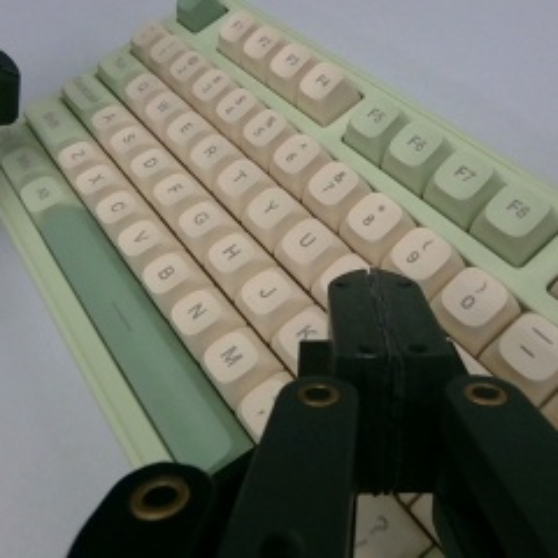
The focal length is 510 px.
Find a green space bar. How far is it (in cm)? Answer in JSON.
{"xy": [201, 431], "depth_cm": 12.9}
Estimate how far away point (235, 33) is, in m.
0.208
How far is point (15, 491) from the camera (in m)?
0.157
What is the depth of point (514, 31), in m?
0.237
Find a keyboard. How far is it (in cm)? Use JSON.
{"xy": [224, 173], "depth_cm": 17.4}
